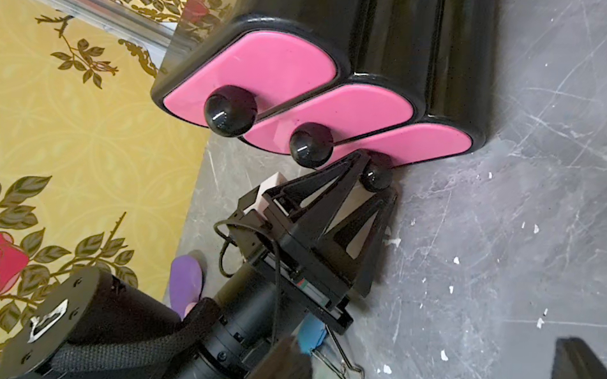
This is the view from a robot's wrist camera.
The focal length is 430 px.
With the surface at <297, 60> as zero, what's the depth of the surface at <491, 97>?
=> 62mm
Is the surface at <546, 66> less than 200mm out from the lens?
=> no
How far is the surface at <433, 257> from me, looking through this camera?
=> 310mm
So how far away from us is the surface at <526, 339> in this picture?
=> 235mm
